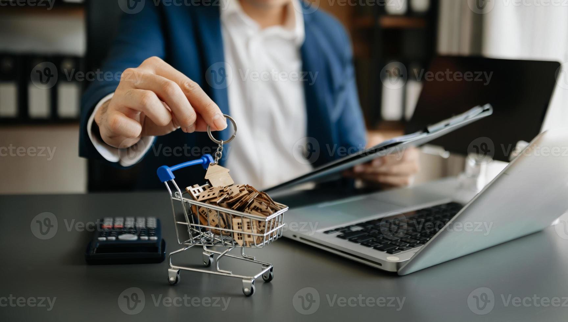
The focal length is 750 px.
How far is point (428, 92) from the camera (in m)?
1.186
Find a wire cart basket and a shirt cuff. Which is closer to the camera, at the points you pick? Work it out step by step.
Wire cart basket: pixel (215, 233), depth ≈ 69.3 cm
Shirt cuff: pixel (116, 152), depth ≈ 95.0 cm
Comparison: 69.3 < 95.0
Closer: wire cart basket
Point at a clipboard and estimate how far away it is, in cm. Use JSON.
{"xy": [390, 146], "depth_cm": 81.3}
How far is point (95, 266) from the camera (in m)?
0.742
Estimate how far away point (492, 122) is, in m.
1.098
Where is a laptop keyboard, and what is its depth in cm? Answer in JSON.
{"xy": [400, 228], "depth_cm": 83.5}
